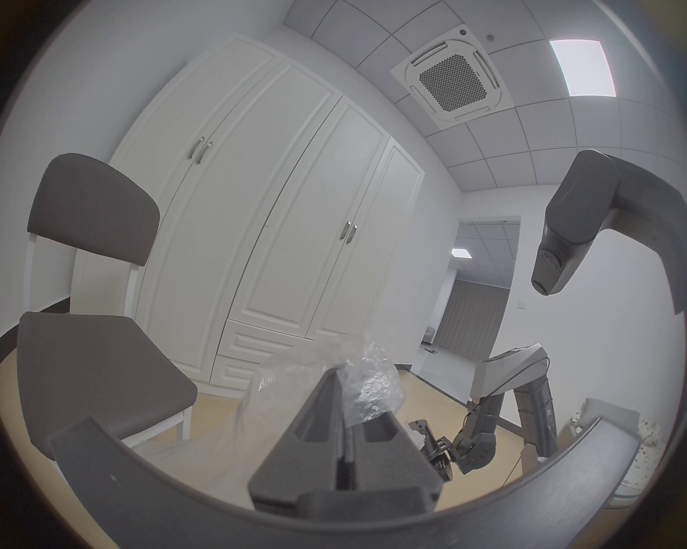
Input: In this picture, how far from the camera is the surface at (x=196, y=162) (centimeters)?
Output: approximately 55.6 cm
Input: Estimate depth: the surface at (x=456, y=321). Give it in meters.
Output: approximately 5.489 m
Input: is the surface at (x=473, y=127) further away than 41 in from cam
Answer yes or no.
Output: yes
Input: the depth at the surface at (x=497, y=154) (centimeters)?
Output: approximately 159.1 cm
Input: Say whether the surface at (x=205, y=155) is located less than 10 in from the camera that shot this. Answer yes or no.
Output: no
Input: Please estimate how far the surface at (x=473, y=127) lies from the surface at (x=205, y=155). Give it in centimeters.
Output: approximately 251.1 cm
